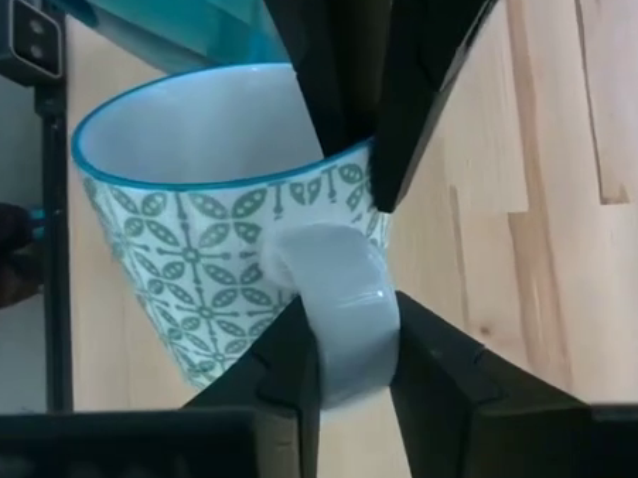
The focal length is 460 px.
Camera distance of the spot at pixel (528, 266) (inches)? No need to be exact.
12 in, roughly.

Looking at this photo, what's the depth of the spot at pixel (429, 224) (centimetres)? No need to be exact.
About 30 cm from the camera.

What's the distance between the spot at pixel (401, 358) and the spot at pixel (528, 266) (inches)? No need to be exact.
Around 9 in.

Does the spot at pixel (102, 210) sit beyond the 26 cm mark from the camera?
No

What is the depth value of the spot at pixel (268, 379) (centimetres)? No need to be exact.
6 cm from the camera.

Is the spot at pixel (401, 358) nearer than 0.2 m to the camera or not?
Yes

